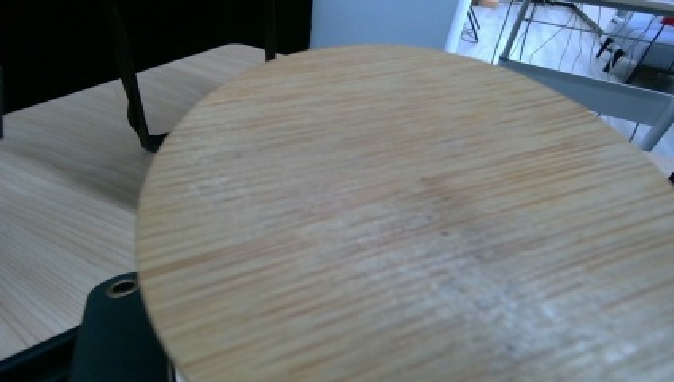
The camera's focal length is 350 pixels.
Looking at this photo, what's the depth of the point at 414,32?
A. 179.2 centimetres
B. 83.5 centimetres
A

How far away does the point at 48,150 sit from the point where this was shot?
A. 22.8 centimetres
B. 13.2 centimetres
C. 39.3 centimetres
C

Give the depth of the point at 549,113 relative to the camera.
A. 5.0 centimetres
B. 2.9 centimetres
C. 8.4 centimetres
C

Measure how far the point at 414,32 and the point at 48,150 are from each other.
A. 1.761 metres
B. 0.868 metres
A

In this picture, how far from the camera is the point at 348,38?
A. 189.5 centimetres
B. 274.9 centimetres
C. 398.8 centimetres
A

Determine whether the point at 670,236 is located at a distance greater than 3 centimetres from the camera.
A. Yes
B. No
A

